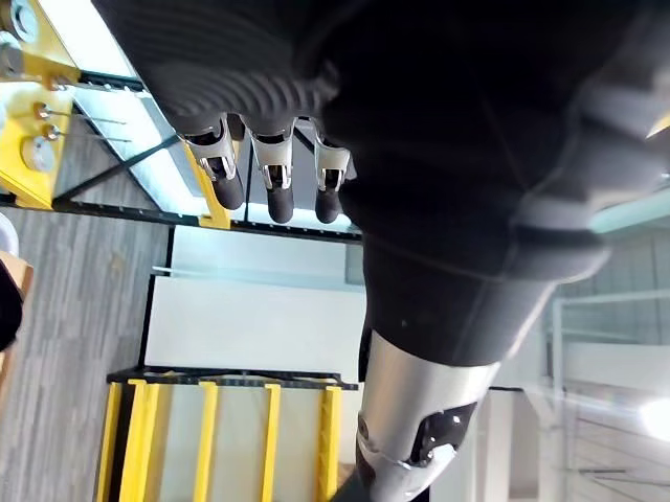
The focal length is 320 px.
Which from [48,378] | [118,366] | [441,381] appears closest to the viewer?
[441,381]

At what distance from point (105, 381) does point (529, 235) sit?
1654mm

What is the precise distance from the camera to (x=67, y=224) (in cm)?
101.5

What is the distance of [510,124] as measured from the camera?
59mm

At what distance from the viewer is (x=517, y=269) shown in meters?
0.067

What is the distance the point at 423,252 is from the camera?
70 mm

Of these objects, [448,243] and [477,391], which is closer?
[448,243]

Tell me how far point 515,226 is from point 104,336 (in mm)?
1560

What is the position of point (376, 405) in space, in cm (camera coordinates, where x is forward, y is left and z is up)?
(10.3, -1.1, -4.7)

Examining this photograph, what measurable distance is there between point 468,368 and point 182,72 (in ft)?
0.335

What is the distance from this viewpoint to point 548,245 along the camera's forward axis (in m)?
0.067

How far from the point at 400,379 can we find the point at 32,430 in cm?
138.4

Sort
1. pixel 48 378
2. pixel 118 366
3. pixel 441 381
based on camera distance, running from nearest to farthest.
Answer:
pixel 441 381
pixel 48 378
pixel 118 366

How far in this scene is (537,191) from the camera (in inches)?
2.49

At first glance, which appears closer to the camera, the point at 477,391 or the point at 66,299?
the point at 477,391

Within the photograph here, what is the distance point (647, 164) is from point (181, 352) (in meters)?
2.295

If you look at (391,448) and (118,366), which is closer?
(391,448)

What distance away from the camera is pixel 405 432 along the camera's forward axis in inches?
3.84

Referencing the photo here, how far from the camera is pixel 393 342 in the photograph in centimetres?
8.6

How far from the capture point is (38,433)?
97.6cm

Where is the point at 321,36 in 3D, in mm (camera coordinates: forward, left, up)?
(62, 4, 44)

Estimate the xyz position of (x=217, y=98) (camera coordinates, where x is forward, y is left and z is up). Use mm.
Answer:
(82, 33, 42)
